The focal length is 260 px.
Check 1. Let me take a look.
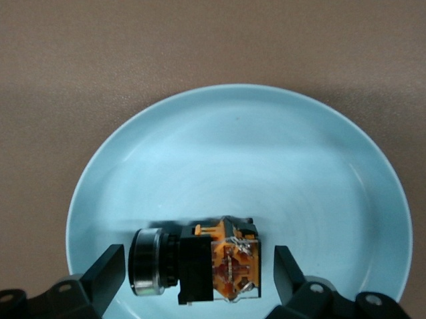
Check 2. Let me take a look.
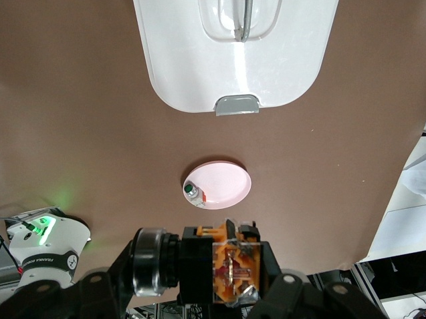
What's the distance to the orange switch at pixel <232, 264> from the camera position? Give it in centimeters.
13.2cm.
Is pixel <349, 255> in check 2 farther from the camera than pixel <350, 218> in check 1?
Yes.
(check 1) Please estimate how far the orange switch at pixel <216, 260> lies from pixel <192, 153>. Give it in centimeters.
5.7cm.
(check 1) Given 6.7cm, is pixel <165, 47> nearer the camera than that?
No.
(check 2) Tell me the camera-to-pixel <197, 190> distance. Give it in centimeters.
70.6cm.
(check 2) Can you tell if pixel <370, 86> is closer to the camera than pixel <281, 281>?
No.
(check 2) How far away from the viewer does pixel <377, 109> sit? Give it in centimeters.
60.1cm.
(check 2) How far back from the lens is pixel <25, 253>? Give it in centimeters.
68.5cm.
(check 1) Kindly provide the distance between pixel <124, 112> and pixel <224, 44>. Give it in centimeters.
6.6cm.
